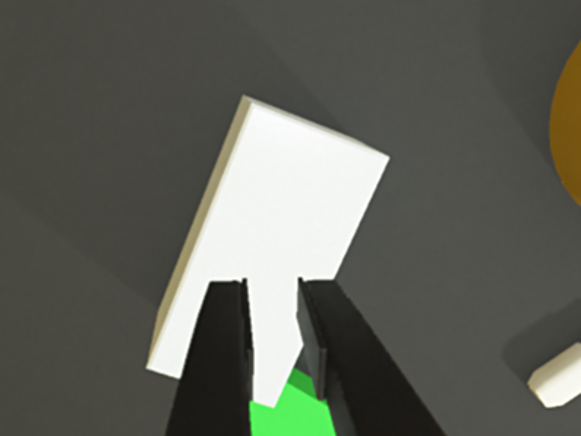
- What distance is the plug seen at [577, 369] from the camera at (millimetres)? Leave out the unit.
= 237
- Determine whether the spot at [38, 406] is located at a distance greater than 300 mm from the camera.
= No.
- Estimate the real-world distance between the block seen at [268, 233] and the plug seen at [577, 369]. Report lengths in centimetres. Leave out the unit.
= 16.5
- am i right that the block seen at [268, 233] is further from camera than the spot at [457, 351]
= No.
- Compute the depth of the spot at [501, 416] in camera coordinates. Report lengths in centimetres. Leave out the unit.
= 25.3
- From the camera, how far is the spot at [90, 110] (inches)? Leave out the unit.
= 6.9
